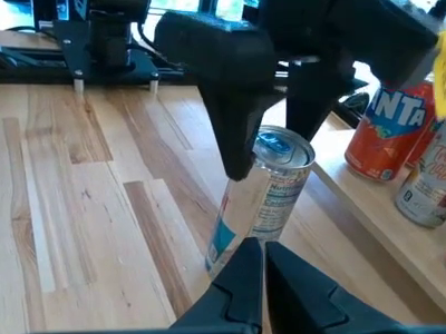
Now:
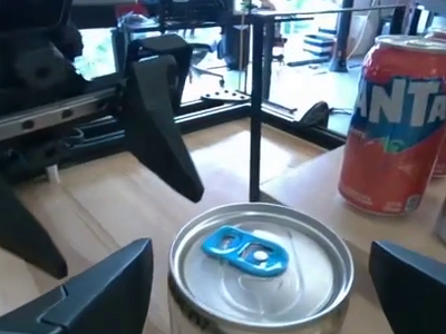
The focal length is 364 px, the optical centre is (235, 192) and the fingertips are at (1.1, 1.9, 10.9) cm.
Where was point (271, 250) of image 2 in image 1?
[284, 146]
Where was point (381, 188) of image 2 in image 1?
[369, 159]
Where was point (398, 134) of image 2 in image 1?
[388, 126]
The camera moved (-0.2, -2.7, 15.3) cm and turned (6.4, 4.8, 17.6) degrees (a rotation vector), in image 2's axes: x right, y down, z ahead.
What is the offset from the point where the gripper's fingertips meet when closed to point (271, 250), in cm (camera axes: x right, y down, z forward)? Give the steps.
In image 1: (284, 146)
Lens distortion: small
Corrected for the turn = (284, 146) rotated by (-6.4, -4.8, -17.6) degrees = (244, 179)
Shift in y = 179 − 250 = -71 px
Pixels from centre = 179 − 192 = -13 px
Depth = (focal length × move down − pixels from centre × move ahead) / shift = (364 × (-2.7) − (-13) × 15.3) / (-71) = (-982.8 − (-198.9)) / (-71) = -783.9 / (-71) = 11.0 cm
Right of the camera = (x − centre x) × depth / focal length = (271 − 235) × 11.0 / 364 = 1.1 cm
Down from the camera = (y − centre y) × depth / focal length = (250 − 192) × 11.0 / 364 = 1.8 cm
From the fingertips = (right, down, depth) − fingertips = (1.1, 1.8, 11.0) − (1.1, 1.9, 10.9) = (0.0, -0.1, 0.1) cm
Between the fingers? yes
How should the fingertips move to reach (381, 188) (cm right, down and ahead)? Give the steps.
In image 1: (369, 159)
Lens distortion: small
Corrected for the turn = (369, 159) rotated by (-6.4, -4.8, -17.6) degrees = (325, 166)
Shift in x = 325 − 381 = -56 px
Pixels from centre = 325 − 235 = 90 px
Depth = (focal length × move right − pixels from centre × move ahead) / shift = (364 × (-0.2) − 90 × 15.3) / (-56) = (-72.8 − 1377) / (-56) = -1449.8 / (-56) = 25.9 cm
Right of the camera = (x − centre x) × depth / focal length = (381 − 235) × 25.9 / 364 = 10.4 cm
Down from the camera = (y − centre y) × depth / focal length = (188 − 192) × 25.9 / 364 = -0.3 cm
From the fingertips = (right, down, depth) − fingertips = (10.4, -0.3, 25.9) − (1.1, 1.9, 10.9) = (9.3, -2.2, 15.0) cm
Between the fingers? no
